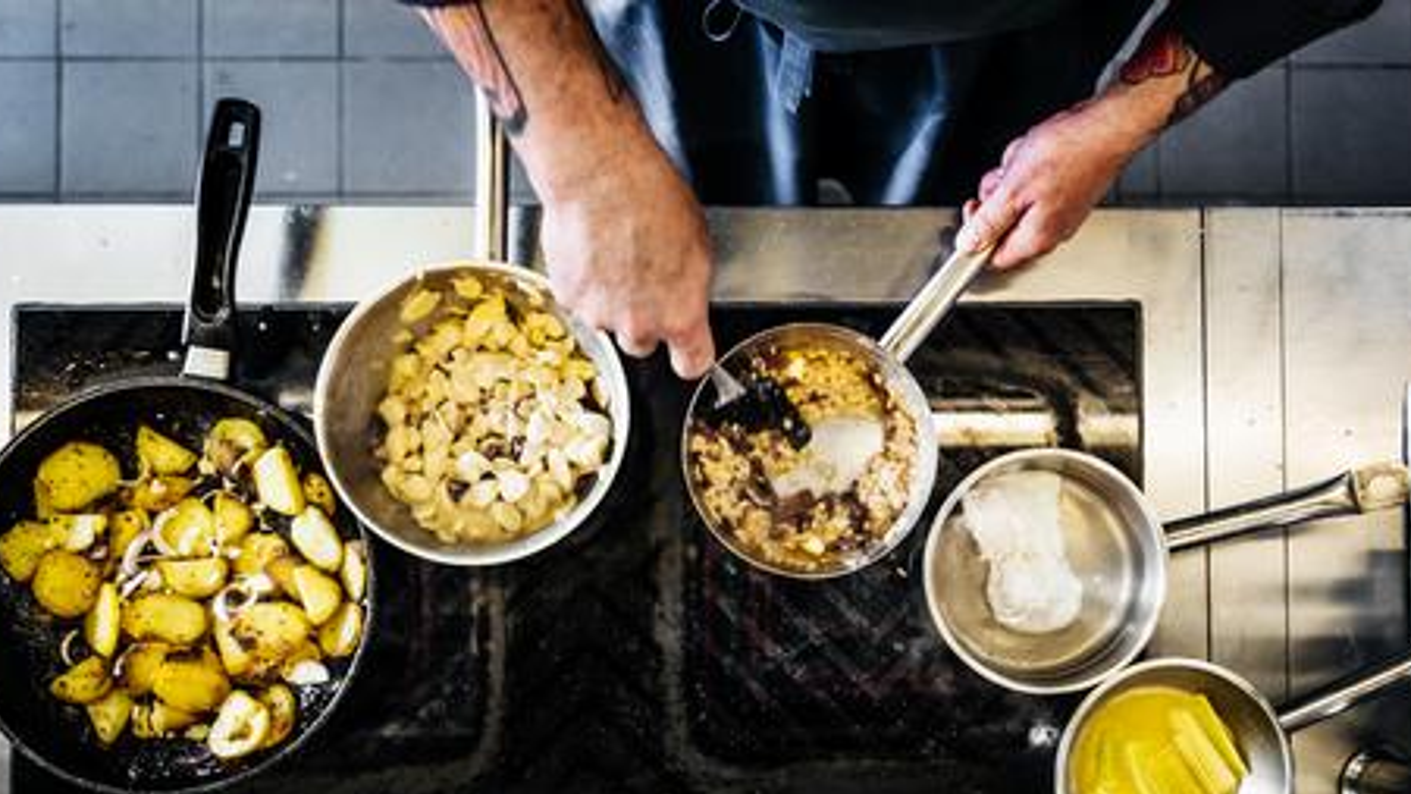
longest extent of the frying pan handle @ (221, 236): 18 centimeters
longest extent of the metal pot @ (1105, 563): 34 centimeters
point-to-point distance the metal pot @ (1105, 563)–the frying pan @ (111, 422): 68 centimeters
the frying pan handle @ (221, 236) width, estimated: 3 centimeters
the metal pot @ (1105, 563) width, estimated: 15 centimeters
